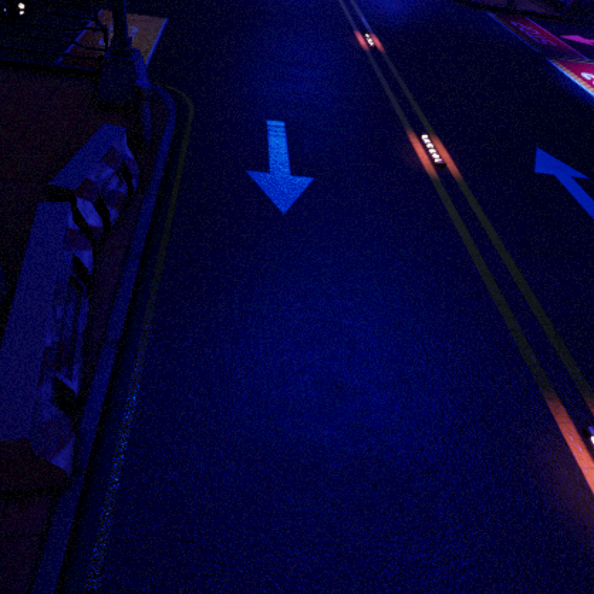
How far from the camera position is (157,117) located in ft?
24.6

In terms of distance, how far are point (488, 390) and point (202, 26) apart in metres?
11.4

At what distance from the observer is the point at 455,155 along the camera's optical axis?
8.96 metres

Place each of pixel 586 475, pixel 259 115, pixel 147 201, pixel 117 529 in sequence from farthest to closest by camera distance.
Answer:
pixel 259 115 → pixel 147 201 → pixel 586 475 → pixel 117 529

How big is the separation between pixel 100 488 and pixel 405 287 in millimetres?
4198

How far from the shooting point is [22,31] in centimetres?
930

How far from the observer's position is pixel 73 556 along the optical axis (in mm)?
3454

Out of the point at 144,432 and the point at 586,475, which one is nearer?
the point at 144,432

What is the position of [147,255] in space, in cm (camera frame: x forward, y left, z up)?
(557, 191, 54)

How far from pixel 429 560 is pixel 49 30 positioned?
12244mm

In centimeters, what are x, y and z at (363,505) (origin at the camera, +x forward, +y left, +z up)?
(421, -53, -175)

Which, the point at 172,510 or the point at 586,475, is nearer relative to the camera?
the point at 172,510

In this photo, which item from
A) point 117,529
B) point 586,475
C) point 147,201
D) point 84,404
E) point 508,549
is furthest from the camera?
point 147,201

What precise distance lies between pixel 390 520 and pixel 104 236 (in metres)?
4.25

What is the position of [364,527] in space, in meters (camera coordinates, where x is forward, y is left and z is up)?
(4.10, -0.53, -1.88)

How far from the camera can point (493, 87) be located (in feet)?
39.4

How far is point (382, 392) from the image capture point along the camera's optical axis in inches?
197

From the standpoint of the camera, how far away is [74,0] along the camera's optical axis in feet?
36.8

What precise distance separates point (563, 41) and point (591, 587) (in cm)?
1834

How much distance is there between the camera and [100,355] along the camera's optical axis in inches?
170

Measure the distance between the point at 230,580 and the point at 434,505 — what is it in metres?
1.86

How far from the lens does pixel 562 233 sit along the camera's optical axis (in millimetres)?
7765

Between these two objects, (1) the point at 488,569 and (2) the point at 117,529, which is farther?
(1) the point at 488,569
